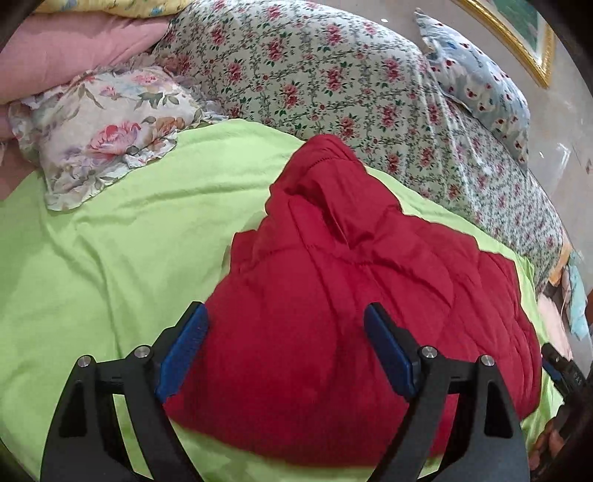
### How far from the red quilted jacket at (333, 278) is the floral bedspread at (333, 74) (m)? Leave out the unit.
0.457

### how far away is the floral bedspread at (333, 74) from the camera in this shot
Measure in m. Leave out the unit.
0.386

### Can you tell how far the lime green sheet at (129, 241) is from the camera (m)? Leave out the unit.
0.218

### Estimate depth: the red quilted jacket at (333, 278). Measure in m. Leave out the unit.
0.149

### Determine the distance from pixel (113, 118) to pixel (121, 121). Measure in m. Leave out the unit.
0.017

